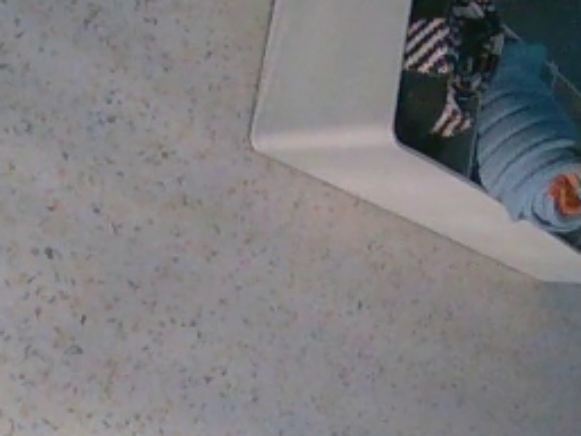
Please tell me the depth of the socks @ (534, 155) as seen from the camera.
About 38 cm.

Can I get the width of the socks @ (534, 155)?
About 4 cm.

